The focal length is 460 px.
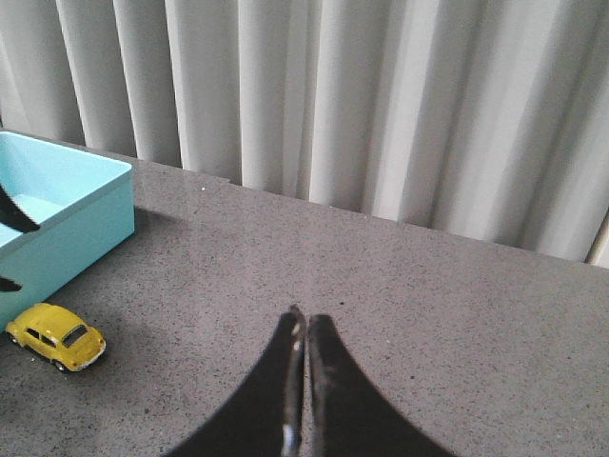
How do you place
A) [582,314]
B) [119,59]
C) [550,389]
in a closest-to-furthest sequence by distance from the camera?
1. [550,389]
2. [582,314]
3. [119,59]

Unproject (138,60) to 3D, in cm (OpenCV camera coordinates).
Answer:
(-27.1, -25.2, 74.9)

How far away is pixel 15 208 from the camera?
0.415 metres

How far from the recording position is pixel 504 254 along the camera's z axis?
2.178 feet

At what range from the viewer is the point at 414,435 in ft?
0.219

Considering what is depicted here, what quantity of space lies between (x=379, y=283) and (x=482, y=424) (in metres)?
0.206

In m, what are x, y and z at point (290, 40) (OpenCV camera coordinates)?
(-0.025, -0.253, 0.665)

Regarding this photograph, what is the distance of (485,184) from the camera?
663 mm

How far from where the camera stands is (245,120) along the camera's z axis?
73.3 centimetres

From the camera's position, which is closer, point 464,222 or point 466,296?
point 466,296

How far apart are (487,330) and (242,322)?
0.281 m

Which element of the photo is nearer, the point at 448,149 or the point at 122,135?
the point at 448,149

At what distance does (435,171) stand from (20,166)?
60.8 cm

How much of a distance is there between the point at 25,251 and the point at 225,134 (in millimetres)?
378

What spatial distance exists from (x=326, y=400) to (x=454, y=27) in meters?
0.588

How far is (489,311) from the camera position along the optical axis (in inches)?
22.17

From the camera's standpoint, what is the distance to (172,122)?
2.693 feet

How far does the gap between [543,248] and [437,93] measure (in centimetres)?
28.8

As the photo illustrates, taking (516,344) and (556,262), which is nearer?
(516,344)

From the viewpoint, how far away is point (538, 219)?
2.261 ft

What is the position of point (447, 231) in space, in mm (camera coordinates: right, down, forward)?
(221, 21, 739)

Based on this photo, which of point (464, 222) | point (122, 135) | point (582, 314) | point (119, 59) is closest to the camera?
point (582, 314)

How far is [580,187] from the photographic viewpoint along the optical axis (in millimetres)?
624
